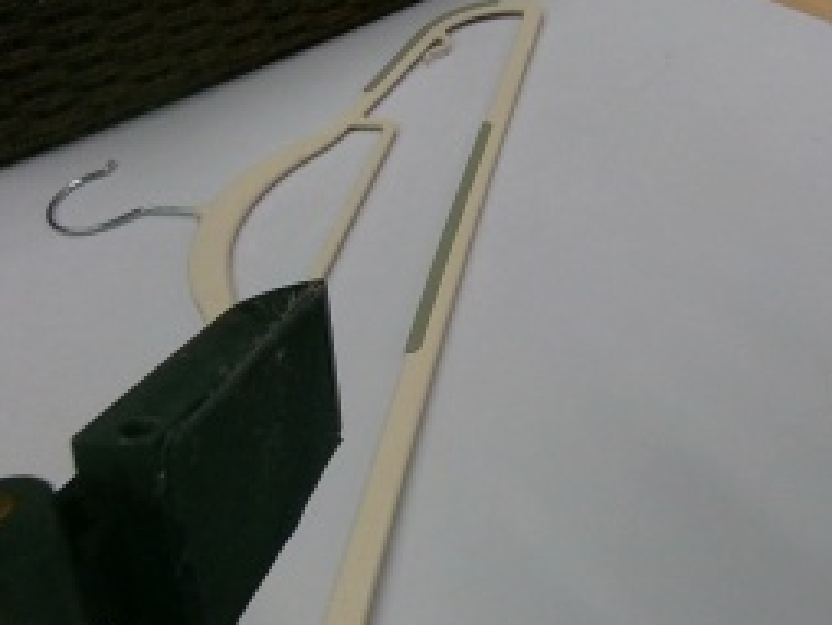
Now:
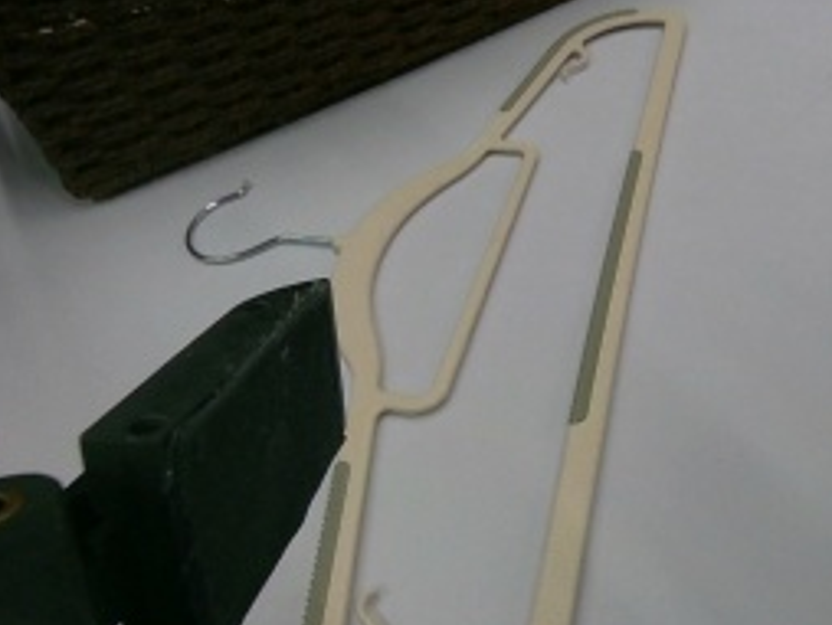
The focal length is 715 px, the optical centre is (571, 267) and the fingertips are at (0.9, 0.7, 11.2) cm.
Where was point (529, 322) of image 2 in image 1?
[376, 272]
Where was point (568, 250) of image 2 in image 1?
[417, 210]
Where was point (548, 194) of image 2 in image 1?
[403, 164]
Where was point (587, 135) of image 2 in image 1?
[444, 112]
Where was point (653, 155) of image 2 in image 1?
[502, 125]
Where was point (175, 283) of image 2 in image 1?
[35, 256]
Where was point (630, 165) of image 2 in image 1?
[480, 135]
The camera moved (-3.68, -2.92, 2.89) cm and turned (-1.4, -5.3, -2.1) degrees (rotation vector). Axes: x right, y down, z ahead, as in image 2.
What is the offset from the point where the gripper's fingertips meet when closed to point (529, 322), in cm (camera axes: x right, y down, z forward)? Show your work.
Match in image 1: (376, 272)
Lens distortion: small
Without the rotation = (376, 272) rotated by (1.4, 5.3, 2.1) degrees = (446, 249)
Parallax in x = 446 - 529 = -83 px
Pixels from centre = 446 - 571 = -125 px
Depth = (focal length × move right - pixels from centre × move ahead) / parallax = (715 × (-3.68) - (-125) × 2.89) / (-83) = (-2631.2 - (-361.25)) / (-83) = -2269.95 / (-83) = 27.3 cm
Right of the camera = (x - centre x) × depth / focal length = (529 - 571) × 27.3 / 715 = -1.6 cm
Down from the camera = (y - centre y) × depth / focal length = (322 - 267) × 27.3 / 715 = 2.1 cm
From the fingertips = (right, down, depth) - fingertips = (-1.6, 2.1, 27.3) - (0.9, 0.7, 11.2) = (-2.5, 1.4, 16.1) cm
Would closing now pinch that exact spot? no
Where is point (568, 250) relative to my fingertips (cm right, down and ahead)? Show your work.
Match in image 1: (417, 210)
Lens distortion: small
Without the rotation = (417, 210) rotated by (1.4, 5.3, 2.1) degrees = (487, 189)
Parallax in x = 487 - 568 = -81 px
Pixels from centre = 487 - 571 = -84 px
Depth = (focal length × move right - pixels from centre × move ahead) / parallax = (715 × (-3.68) - (-84) × 2.89) / (-81) = (-2631.2 - (-242.76)) / (-81) = -2388.44 / (-81) = 29.5 cm
Right of the camera = (x - centre x) × depth / focal length = (568 - 571) × 29.5 / 715 = -0.1 cm
Down from the camera = (y - centre y) × depth / focal length = (250 - 267) × 29.5 / 715 = -0.7 cm
From the fingertips = (right, down, depth) - fingertips = (-0.1, -0.7, 29.5) - (0.9, 0.7, 11.2) = (-1.0, -1.4, 18.3) cm
Would closing now pinch that exact spot? no
